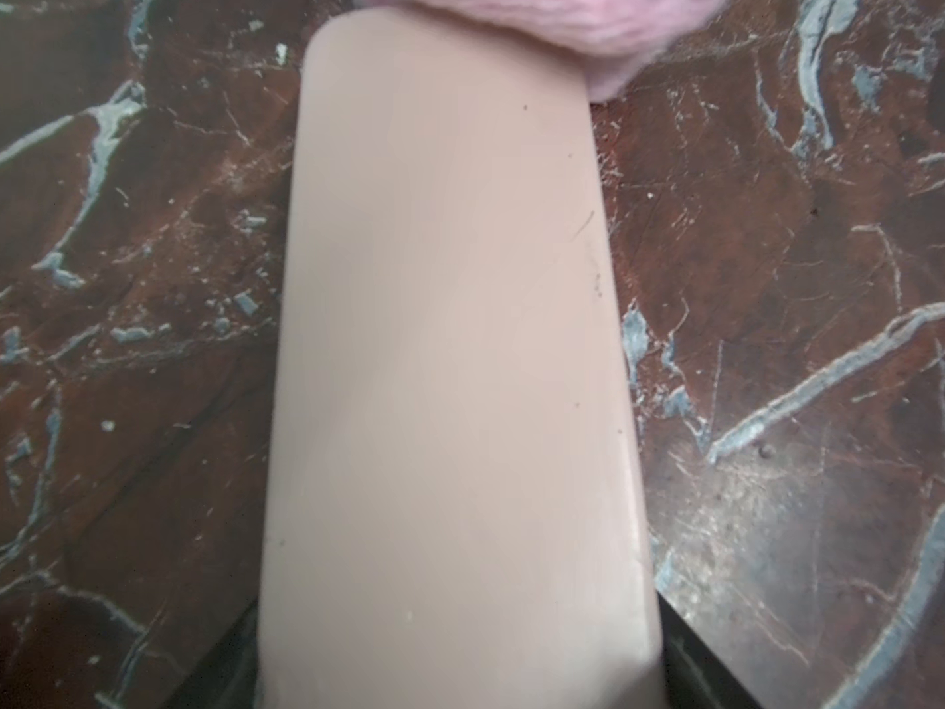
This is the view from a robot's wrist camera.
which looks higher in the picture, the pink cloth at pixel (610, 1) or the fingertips the pink cloth at pixel (610, 1)
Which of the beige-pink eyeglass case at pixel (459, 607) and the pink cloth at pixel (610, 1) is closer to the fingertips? beige-pink eyeglass case
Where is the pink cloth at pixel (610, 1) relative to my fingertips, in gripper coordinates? 0.032 m right, then 0.105 m up, then 0.049 m forward
